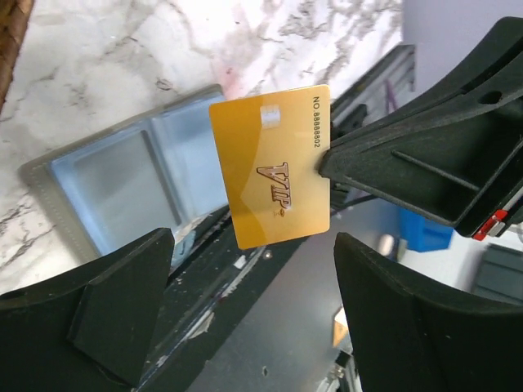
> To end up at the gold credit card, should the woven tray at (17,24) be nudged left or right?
Right.
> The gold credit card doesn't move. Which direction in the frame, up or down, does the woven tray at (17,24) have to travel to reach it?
Down.
